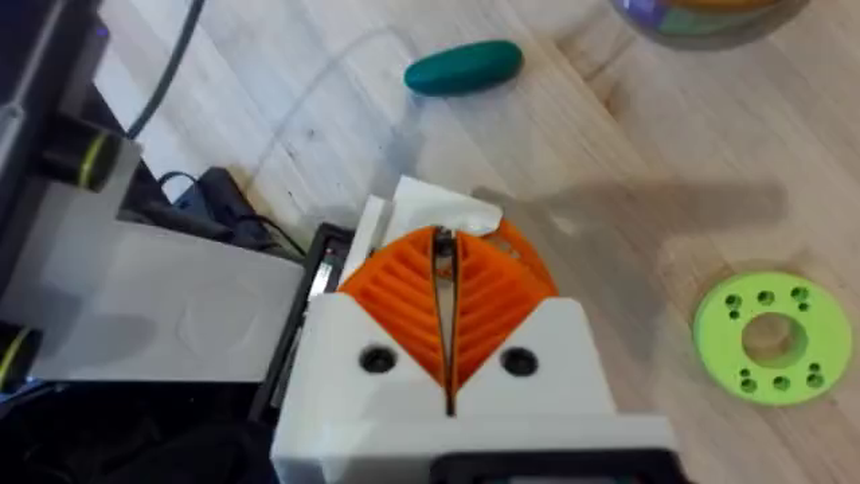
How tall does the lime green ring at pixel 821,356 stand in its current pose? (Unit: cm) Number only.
2.0
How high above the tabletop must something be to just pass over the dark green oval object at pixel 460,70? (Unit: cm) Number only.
2.8
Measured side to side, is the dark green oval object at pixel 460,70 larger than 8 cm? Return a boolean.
False
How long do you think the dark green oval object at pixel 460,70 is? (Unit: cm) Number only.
8.7
